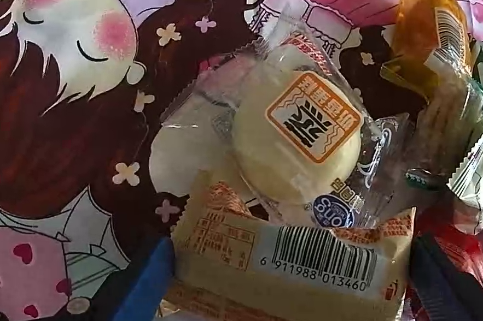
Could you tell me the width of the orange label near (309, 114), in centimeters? 3.0 cm
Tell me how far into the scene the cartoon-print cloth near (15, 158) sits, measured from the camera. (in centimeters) 11.7 cm
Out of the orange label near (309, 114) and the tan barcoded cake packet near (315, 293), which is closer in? the tan barcoded cake packet
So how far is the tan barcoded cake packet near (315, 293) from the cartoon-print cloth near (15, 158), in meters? 0.141 m
